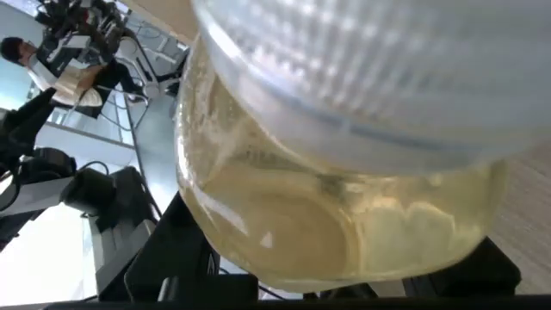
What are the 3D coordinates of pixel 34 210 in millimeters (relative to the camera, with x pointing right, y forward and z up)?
(-427, 495, -103)

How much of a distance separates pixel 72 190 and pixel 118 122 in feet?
10.128

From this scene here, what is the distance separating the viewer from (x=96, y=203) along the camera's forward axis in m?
0.563

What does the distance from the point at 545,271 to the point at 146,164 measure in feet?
8.965

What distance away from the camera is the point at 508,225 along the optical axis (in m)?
0.265

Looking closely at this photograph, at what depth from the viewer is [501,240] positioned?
10.45 inches

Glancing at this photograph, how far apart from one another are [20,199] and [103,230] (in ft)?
0.474

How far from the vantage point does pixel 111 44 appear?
4.888ft

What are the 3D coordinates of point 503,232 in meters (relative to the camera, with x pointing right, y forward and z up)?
(0.220, 0.266, -0.076)

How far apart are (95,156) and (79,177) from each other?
8.477 feet

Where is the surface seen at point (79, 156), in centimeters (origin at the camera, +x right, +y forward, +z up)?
(-185.8, 266.6, -3.3)

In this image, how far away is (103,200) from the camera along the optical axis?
1.876 feet

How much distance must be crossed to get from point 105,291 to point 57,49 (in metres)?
1.475

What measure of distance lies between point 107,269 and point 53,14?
1495 mm

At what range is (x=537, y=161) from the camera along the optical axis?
266mm

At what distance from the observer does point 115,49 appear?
4.930ft

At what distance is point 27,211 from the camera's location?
19.25 inches

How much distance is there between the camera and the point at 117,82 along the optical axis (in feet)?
9.484
